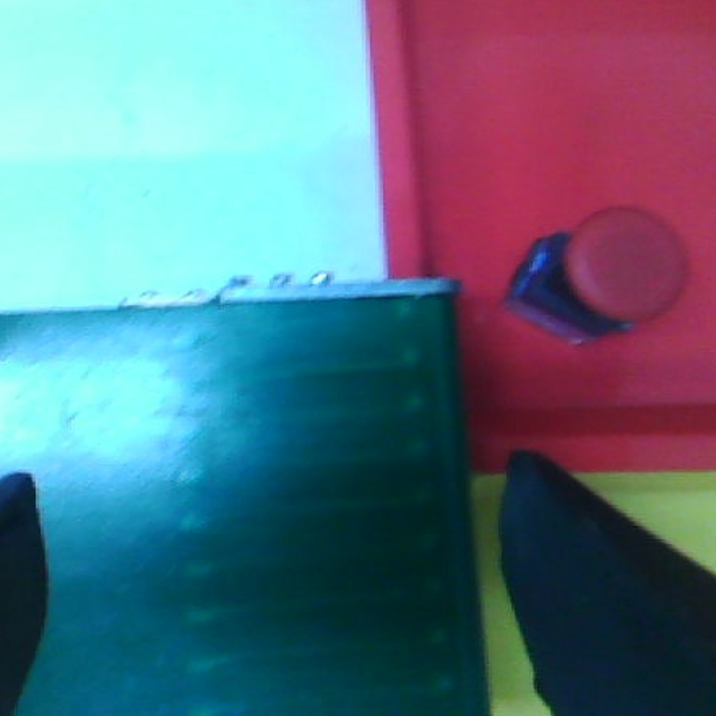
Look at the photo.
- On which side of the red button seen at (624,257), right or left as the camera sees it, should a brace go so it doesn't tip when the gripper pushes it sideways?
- right
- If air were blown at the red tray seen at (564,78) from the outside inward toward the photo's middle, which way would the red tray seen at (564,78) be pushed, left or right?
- left
